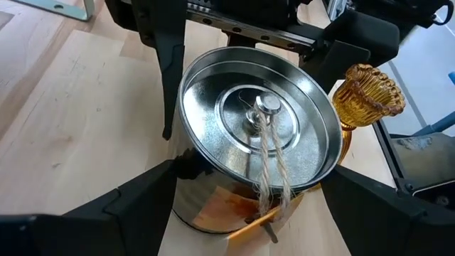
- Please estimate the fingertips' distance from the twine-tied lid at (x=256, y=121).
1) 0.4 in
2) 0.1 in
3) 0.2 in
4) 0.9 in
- 4)
